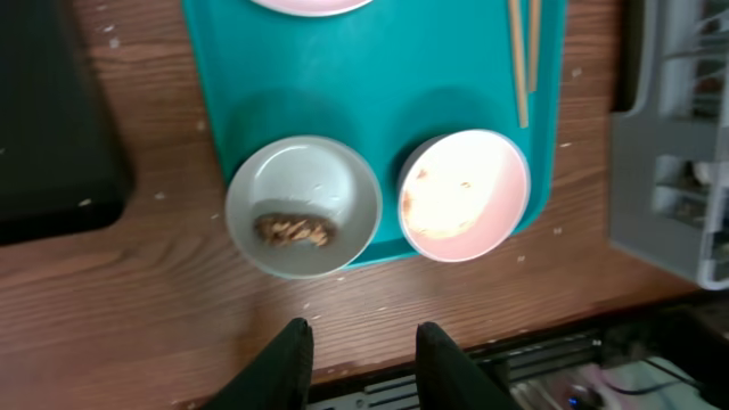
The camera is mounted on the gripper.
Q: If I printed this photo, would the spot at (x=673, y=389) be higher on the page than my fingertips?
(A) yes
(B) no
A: B
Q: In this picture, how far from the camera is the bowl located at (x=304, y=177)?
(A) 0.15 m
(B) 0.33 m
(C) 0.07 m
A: B
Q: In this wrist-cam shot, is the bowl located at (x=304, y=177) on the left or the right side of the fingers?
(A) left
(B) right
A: A
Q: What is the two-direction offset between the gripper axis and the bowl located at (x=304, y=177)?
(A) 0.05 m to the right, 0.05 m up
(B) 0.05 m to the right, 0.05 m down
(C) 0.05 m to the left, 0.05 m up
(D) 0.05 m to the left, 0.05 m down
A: D
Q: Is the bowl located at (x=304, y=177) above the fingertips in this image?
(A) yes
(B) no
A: A
